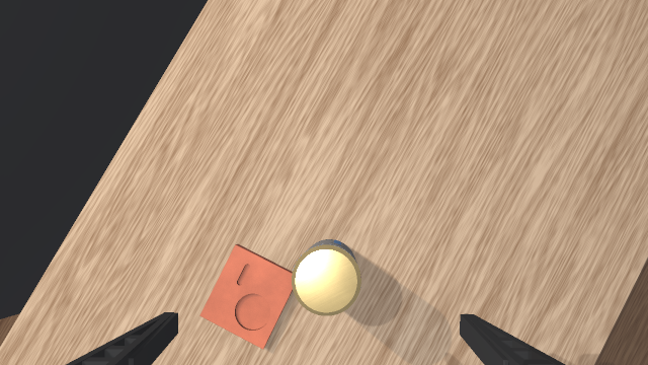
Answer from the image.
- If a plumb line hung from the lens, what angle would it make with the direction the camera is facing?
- ~6 deg
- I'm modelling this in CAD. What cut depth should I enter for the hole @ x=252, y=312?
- ~0.6 centimetres
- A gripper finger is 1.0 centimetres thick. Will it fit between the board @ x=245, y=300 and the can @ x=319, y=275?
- no
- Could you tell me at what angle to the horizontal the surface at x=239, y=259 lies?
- ~1 deg
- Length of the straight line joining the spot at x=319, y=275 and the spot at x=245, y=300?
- ~15.6 centimetres
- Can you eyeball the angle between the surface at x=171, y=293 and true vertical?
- ~90 deg
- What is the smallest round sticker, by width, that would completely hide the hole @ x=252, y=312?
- ~4.3 centimetres
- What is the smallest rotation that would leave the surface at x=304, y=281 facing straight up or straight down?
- ~0 deg
